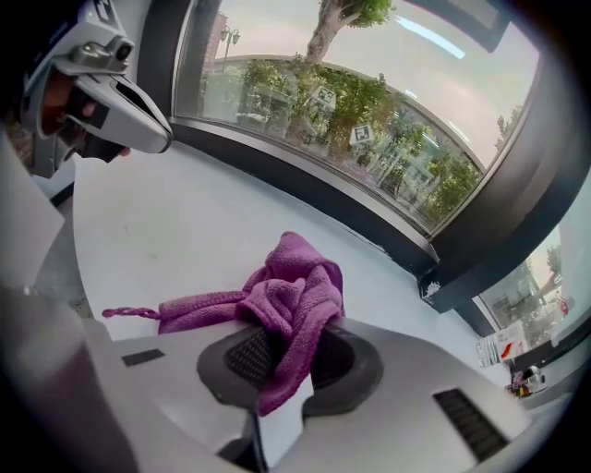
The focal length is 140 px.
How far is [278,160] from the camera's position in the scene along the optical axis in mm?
206

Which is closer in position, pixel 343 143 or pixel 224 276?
pixel 224 276

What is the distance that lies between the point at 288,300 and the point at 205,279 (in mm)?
84

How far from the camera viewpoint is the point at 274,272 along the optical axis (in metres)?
0.111

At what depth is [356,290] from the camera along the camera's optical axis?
0.156 metres

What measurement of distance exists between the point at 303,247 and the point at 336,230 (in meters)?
0.112

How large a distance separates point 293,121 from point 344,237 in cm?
25.9

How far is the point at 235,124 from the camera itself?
0.284 metres

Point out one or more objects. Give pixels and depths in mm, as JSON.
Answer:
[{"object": "purple cloth", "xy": [291, 291], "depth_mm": 95}, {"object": "white sill", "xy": [167, 230], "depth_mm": 131}]

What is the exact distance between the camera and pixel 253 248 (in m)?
0.153

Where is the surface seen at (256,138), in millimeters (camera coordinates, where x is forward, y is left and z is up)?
(253, 82, 218)

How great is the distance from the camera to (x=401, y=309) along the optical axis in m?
0.154

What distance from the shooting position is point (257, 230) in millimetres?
169

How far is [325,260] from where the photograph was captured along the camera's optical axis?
0.114m

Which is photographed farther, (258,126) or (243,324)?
(258,126)

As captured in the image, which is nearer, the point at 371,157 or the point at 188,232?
the point at 188,232

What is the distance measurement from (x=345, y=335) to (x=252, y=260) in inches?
4.43

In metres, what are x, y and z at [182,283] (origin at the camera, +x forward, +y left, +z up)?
(0.106, 0.105, -0.040)
